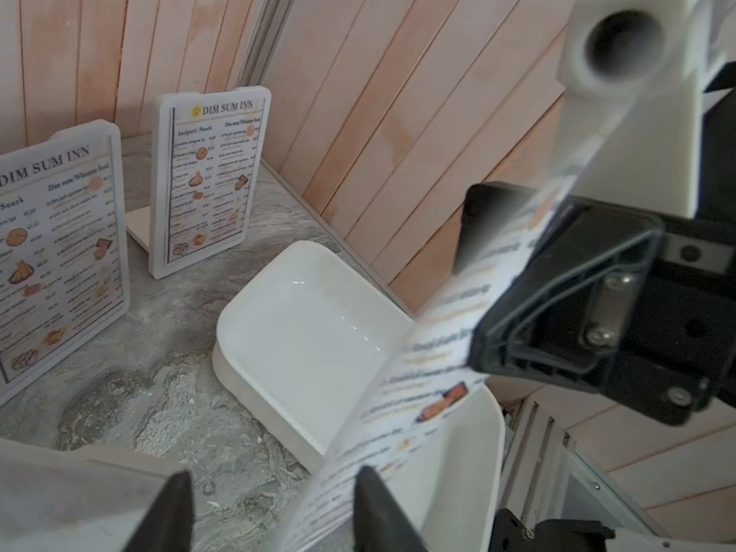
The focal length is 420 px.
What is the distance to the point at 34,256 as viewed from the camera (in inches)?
11.50

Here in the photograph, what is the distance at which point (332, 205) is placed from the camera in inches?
31.32

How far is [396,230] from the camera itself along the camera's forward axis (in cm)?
76.5

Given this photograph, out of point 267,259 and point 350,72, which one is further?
point 350,72

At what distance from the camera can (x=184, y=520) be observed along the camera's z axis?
0.274ft

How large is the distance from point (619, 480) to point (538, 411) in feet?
0.471

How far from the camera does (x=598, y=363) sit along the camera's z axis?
18.7 centimetres

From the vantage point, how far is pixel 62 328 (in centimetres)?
35.5

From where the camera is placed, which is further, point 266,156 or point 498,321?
point 266,156

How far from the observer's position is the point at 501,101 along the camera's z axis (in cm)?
62.1

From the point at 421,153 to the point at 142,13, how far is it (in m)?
0.456

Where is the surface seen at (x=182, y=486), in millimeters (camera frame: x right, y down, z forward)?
(-41, 43, 87)

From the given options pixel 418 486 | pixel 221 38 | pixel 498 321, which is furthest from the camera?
pixel 221 38

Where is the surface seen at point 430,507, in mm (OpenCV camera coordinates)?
(66, 254, 538)

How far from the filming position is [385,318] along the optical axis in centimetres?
60.9

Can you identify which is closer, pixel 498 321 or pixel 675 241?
pixel 498 321

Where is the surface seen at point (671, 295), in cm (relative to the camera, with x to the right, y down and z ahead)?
(10.5, 0.6, 18.0)

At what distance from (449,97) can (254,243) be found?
0.353m

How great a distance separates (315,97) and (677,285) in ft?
2.134

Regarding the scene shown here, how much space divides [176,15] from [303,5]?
0.218 metres

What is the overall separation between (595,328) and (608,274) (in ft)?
0.064

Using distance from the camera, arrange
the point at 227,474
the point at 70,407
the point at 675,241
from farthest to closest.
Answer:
the point at 227,474
the point at 70,407
the point at 675,241

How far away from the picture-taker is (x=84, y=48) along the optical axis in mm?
461
